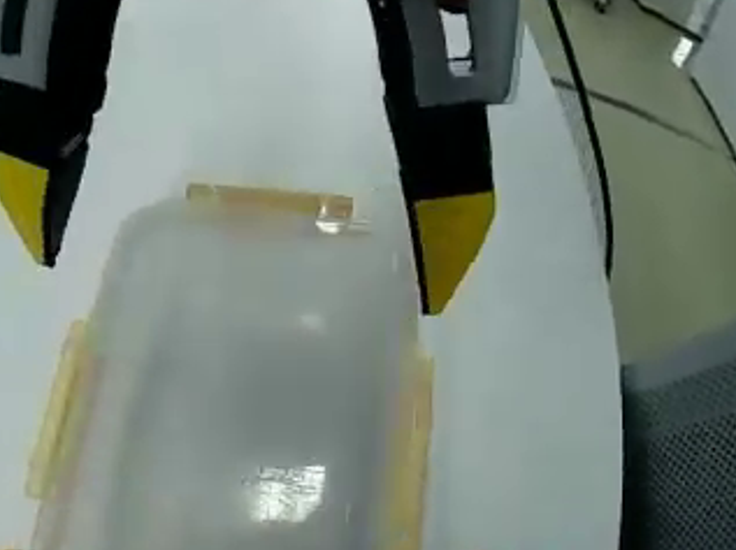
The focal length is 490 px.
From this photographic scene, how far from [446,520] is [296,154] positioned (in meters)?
0.22

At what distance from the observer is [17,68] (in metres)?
0.09

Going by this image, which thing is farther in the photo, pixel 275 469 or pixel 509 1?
pixel 275 469

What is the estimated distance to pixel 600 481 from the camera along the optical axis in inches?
8.48

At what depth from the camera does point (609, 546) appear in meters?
0.20

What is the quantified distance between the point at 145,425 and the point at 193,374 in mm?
33

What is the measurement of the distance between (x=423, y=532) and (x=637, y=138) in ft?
6.79

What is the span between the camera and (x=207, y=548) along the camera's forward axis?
0.564 feet

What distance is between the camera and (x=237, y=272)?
241mm

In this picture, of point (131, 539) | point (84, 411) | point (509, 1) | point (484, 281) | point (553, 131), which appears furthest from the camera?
point (553, 131)

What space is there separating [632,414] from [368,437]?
157 millimetres

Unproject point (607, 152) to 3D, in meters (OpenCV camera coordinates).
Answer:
(0.927, -0.478, 1.681)

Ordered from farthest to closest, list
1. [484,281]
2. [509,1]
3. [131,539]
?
[484,281], [131,539], [509,1]

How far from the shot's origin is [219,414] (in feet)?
0.67

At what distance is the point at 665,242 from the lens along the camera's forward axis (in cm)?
150.4

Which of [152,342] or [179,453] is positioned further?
[152,342]

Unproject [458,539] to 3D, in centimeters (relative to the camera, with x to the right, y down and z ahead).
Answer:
(4.5, 11.2, 19.2)

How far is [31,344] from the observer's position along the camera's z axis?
203 millimetres

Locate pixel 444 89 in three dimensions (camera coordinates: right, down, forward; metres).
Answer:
(0.018, -0.040, 0.100)

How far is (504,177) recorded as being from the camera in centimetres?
30.7

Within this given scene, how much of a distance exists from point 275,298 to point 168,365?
61 mm

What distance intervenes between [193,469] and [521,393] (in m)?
0.16

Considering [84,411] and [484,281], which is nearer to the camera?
[84,411]
